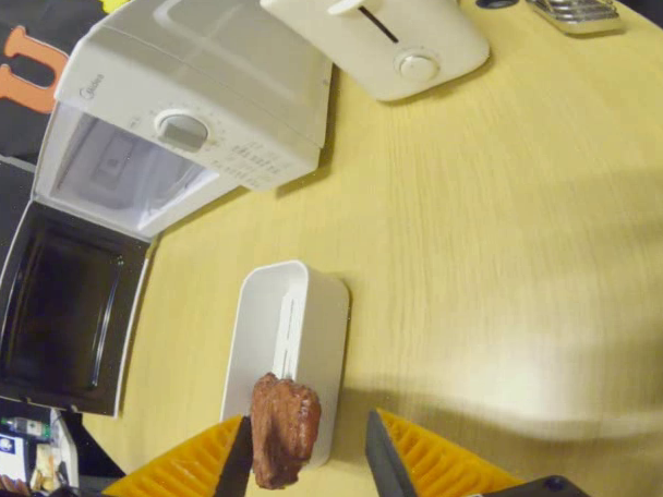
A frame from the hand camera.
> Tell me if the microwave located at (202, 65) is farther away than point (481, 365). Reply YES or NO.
YES
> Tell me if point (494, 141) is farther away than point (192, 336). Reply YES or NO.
NO
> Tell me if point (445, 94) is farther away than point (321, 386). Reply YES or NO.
YES
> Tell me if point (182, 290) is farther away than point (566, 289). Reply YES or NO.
YES
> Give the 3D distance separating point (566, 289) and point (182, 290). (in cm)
43.6 cm
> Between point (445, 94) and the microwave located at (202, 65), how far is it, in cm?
20.1 cm
